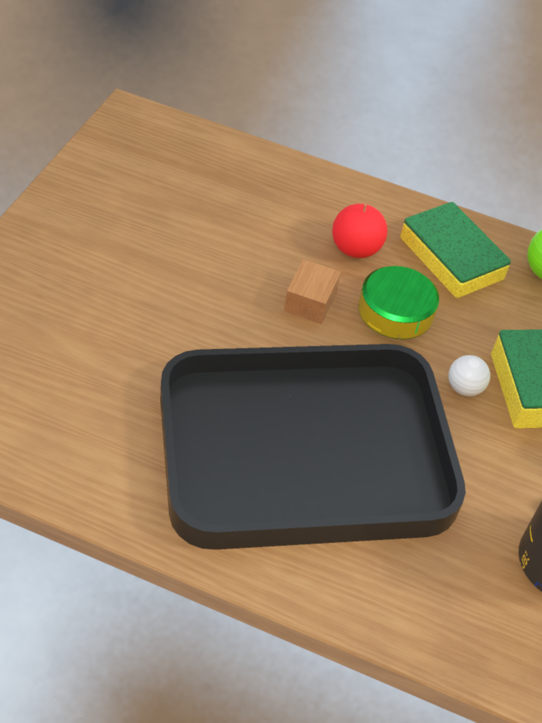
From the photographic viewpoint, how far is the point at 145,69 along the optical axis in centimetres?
264.1

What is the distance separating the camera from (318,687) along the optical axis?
5.434ft

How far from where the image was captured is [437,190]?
245.6 cm

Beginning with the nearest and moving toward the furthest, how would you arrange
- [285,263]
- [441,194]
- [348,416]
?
[348,416] → [285,263] → [441,194]

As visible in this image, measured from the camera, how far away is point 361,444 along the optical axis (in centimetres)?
106.5

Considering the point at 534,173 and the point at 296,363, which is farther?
the point at 534,173

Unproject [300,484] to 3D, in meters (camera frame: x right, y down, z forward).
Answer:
(0.029, 0.117, 1.028)

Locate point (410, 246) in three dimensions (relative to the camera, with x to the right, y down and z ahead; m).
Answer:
(0.163, -0.135, 1.257)

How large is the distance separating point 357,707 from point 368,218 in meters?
0.818

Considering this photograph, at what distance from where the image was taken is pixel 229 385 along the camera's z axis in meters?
1.097

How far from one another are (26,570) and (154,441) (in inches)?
31.00

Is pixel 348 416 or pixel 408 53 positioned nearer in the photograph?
pixel 348 416

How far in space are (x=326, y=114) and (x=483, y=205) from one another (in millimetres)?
454

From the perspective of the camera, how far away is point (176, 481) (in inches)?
38.67

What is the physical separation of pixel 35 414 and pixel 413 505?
0.379 m

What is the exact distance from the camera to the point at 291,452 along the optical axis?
1.051 metres

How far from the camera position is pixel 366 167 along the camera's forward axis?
2482 mm
